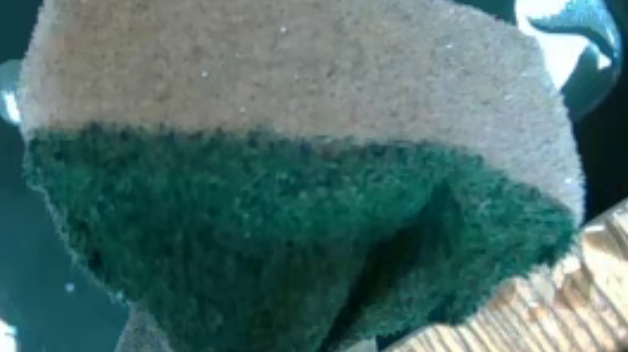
How far is the spot at pixel 208,72 from the spot at pixel 284,44 (centimeters)?

Looks like 0.7 cm.

How far off is the spot at pixel 298,258 from the spot at pixel 58,348 (centimeters)?

Close to 18.7 cm.

Say the depth of the spot at pixel 300,96. Measure in centimeters.

Maybe 6.4 cm.

So how far away from us is the spot at pixel 58,348 in this picture (centimeters)?

Roughly 23.2 cm from the viewpoint.

